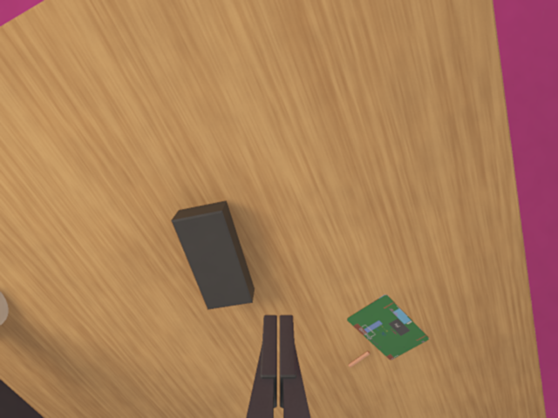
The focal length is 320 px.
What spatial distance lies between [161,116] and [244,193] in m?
0.096

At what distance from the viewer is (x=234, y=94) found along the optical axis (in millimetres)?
262

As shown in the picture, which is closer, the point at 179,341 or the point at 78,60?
the point at 78,60

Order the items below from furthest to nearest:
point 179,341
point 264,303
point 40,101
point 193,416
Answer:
point 193,416 > point 179,341 > point 264,303 > point 40,101

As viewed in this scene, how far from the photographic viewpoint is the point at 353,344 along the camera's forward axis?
1.232ft

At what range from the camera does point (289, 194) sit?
0.298 metres

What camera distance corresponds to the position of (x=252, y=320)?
1.198 ft

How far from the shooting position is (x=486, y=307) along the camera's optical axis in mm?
347

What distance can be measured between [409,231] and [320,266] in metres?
0.093

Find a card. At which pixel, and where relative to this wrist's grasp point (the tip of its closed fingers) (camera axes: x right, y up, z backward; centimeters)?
(388, 327), offset (12.3, -8.4, -23.1)

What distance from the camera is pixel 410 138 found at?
27.3 centimetres

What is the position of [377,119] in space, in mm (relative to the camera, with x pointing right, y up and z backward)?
(82, 74, -267)

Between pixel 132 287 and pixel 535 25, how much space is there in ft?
3.902

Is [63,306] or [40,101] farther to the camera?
[63,306]

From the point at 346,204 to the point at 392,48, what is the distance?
132 millimetres

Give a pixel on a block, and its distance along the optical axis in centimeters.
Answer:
(214,254), 29.9 centimeters

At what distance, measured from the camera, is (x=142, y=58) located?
0.253 metres

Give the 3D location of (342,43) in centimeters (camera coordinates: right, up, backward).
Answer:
(4.8, 12.5, -24.4)

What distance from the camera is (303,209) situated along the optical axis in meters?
0.304
